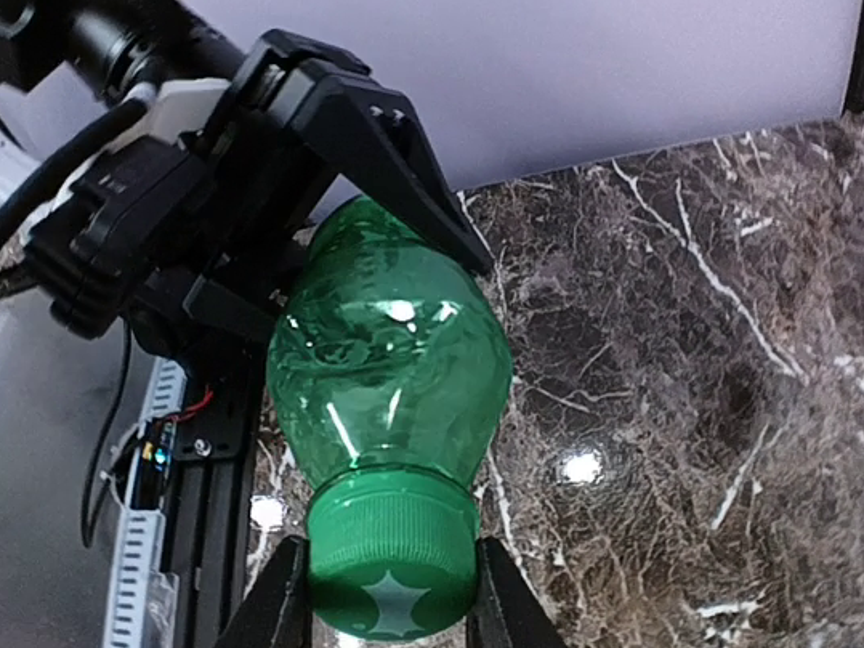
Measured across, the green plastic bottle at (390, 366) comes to 51 mm.
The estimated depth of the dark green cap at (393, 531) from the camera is 82 mm.
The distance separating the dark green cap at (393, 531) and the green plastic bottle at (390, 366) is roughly 39 mm.
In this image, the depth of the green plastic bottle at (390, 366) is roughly 113 mm.
